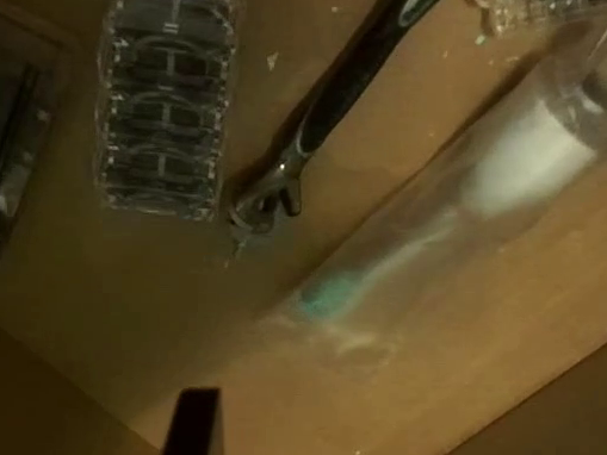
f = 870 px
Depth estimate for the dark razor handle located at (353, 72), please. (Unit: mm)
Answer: roughly 314 millimetres
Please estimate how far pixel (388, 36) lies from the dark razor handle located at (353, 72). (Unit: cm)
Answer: roughly 1.7 centimetres
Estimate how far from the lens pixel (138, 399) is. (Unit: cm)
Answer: roughly 37.6 centimetres
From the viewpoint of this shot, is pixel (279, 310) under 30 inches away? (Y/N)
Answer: Y
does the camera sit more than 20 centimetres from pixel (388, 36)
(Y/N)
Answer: Y
